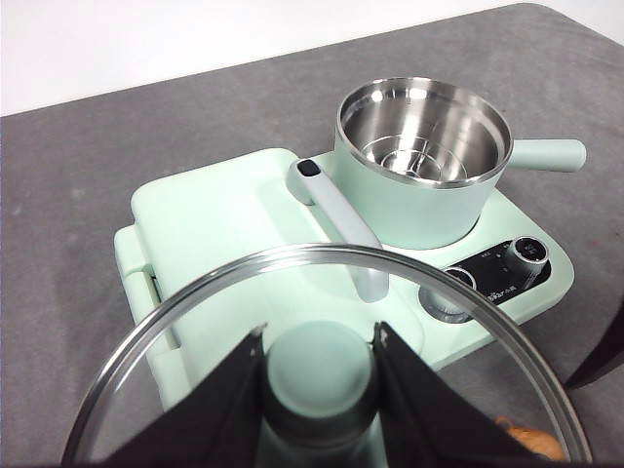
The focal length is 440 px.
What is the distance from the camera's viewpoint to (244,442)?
0.099 m

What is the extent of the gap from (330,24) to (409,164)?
1.369 ft

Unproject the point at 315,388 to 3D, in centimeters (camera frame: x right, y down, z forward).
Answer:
(-0.1, 3.6, 10.4)

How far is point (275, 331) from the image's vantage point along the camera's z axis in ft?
1.033

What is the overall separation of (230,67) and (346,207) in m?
0.462

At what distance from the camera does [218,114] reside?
626mm

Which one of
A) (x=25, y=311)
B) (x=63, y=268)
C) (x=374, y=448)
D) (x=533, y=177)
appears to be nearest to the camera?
(x=374, y=448)

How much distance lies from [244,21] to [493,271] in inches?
21.01

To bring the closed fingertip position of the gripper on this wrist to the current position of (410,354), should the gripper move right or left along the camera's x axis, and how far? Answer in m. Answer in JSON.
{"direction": "right", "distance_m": 0.020}

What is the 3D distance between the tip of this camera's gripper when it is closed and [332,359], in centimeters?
1.4

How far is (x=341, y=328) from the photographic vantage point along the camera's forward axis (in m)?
0.117

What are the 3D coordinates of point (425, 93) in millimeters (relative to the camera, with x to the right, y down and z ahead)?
(107, -143, 448)

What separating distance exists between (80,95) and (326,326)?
2.202 feet

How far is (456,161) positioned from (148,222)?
0.297 meters

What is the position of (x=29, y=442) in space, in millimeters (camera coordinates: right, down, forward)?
(-224, 161, 341)

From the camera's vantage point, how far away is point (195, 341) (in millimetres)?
312

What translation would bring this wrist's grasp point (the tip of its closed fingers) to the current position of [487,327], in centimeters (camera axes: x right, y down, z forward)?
(6.5, 0.7, 5.1)

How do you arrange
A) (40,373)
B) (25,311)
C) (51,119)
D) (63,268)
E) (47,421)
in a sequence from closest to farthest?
(47,421) < (40,373) < (25,311) < (63,268) < (51,119)

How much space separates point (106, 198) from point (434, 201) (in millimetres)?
377

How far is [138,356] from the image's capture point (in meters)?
0.164

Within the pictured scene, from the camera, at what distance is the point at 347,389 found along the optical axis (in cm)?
10.4

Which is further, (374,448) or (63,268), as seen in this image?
(63,268)

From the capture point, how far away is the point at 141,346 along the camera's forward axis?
0.165 meters

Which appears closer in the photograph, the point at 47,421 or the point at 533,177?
the point at 47,421

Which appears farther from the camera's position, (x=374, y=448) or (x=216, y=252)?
(x=216, y=252)

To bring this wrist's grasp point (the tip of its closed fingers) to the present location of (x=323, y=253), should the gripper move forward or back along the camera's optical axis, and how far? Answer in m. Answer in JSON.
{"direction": "forward", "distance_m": 0.073}

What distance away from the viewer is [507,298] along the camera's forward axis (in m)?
0.379
